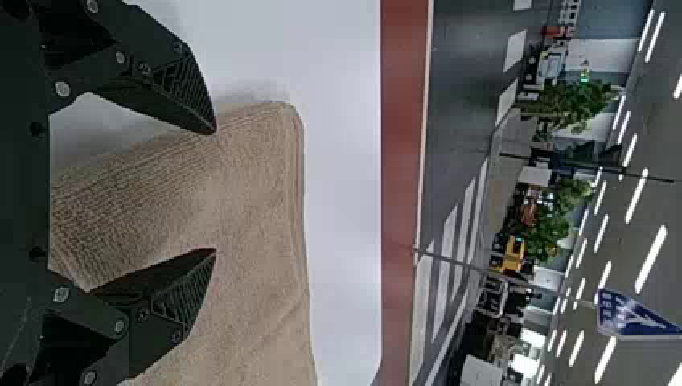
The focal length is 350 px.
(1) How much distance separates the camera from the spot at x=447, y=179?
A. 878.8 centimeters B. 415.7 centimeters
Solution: B. 415.7 centimeters
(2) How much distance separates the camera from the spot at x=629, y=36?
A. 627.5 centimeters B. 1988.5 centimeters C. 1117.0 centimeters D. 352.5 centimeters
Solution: C. 1117.0 centimeters
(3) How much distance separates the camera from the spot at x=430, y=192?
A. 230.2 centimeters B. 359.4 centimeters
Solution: B. 359.4 centimeters
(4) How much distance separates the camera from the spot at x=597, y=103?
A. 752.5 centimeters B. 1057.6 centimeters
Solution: A. 752.5 centimeters
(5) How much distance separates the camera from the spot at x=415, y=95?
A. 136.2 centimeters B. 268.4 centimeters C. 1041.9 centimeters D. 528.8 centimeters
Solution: B. 268.4 centimeters
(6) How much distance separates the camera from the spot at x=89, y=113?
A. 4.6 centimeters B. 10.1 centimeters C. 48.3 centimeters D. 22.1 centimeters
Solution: D. 22.1 centimeters
